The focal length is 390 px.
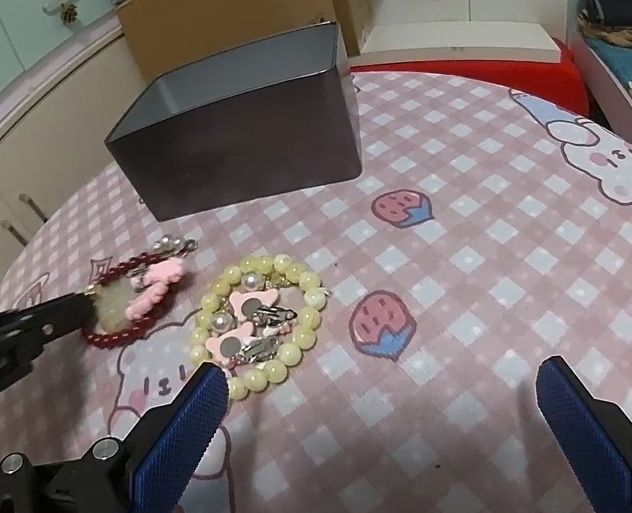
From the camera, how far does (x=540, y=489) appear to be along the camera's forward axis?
0.10 metres

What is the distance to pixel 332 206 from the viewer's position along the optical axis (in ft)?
0.68

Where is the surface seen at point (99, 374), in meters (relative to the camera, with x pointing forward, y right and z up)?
(0.182, -0.121, -0.062)

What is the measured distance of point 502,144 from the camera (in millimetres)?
205

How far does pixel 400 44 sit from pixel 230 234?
1.16 meters

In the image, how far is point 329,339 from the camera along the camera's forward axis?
6.23 inches

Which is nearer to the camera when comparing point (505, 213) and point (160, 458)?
point (160, 458)

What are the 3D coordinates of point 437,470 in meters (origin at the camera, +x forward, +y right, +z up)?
(0.113, 0.039, -0.073)

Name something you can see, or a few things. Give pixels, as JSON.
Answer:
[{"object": "yellow bead bracelet", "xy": [260, 324]}]

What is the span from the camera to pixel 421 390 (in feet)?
0.44

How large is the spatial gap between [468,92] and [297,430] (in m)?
0.25

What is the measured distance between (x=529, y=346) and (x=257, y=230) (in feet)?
0.49

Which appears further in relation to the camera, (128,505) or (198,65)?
(198,65)

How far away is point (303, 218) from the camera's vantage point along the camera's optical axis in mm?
209

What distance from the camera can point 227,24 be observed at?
0.72m

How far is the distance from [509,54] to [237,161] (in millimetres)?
1134

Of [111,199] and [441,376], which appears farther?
[111,199]

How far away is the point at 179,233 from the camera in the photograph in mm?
233
